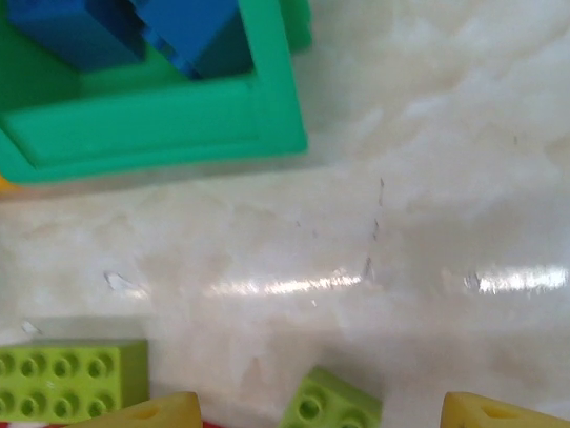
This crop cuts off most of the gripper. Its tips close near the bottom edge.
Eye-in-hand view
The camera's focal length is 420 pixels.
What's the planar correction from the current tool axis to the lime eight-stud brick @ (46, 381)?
Aligning the claw with the lime eight-stud brick @ (46, 381) in gripper coordinates takes 0.114 meters to the left and 0.049 meters down.
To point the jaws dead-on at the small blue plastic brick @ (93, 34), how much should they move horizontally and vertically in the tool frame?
The alignment correction needed for the small blue plastic brick @ (93, 34) in the gripper's frame is 0.089 meters to the left and 0.081 meters up.
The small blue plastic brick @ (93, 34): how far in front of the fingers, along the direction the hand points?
Around 0.114 meters forward.
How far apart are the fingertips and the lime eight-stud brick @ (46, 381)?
The fingertips are 0.139 meters from the lime eight-stud brick @ (46, 381).
